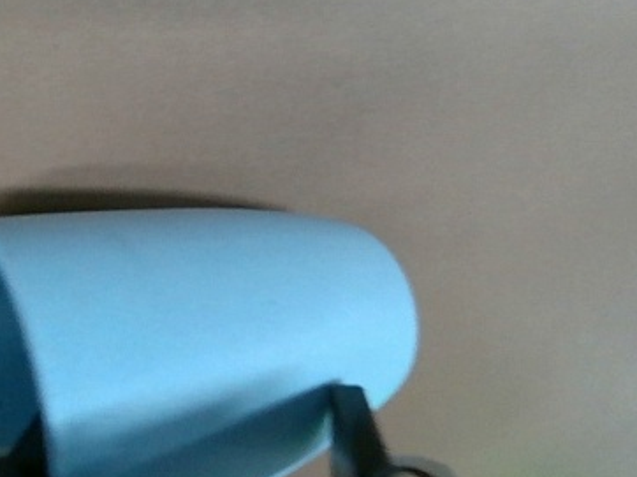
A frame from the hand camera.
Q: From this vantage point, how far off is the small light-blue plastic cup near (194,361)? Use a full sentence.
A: In this image, the depth of the small light-blue plastic cup near (194,361) is roughly 125 mm.
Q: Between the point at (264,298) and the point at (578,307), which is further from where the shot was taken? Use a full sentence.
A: Of the pair the point at (578,307) and the point at (264,298), the one farther out is the point at (578,307).
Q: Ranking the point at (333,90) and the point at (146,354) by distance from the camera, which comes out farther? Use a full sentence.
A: Between the point at (146,354) and the point at (333,90), the one that lies farther from the camera is the point at (333,90).
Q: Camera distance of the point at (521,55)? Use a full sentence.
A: The distance between the lens and the point at (521,55) is 226 mm.
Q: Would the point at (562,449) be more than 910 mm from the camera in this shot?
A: No
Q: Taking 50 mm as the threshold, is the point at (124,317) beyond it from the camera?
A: Yes
